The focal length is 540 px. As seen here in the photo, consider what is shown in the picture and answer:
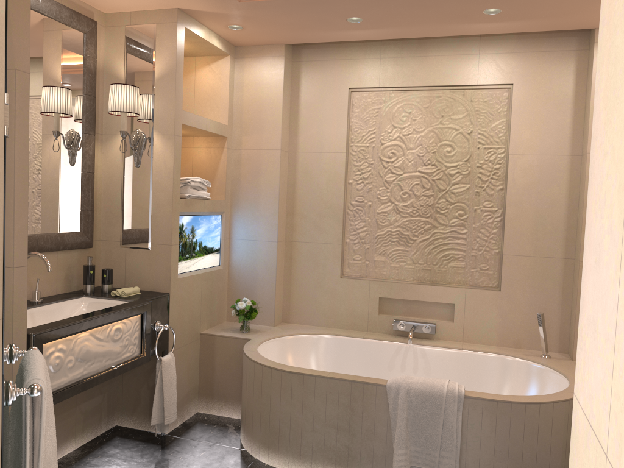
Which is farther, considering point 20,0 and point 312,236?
point 312,236

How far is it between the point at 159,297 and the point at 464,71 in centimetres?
237

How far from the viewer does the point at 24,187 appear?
1777 mm

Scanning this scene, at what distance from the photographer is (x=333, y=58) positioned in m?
3.76

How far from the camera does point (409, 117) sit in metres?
3.65

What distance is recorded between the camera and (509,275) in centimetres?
348

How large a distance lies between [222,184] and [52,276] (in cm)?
130

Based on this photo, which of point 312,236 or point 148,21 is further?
point 312,236

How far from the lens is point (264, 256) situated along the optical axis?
12.5 ft

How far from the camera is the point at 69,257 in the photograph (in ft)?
10.0

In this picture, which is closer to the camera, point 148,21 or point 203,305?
point 148,21

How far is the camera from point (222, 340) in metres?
3.51

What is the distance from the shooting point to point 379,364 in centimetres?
353

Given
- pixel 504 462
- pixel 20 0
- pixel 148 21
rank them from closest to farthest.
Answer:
pixel 20 0 < pixel 504 462 < pixel 148 21

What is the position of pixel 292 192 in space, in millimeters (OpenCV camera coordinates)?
(-138, -296, 3886)

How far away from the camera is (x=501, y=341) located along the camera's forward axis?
3504mm

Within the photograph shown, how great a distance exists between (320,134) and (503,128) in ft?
3.99

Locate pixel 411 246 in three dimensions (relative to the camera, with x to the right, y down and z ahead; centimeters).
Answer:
(68, 9, 368)

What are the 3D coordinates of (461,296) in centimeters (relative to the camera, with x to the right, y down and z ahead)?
(99, 41, 357)

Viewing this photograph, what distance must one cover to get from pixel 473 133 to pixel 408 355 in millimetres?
1506

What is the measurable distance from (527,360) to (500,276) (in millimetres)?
554

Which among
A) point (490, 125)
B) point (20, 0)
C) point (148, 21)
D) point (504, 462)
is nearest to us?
point (20, 0)

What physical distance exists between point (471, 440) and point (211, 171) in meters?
2.40
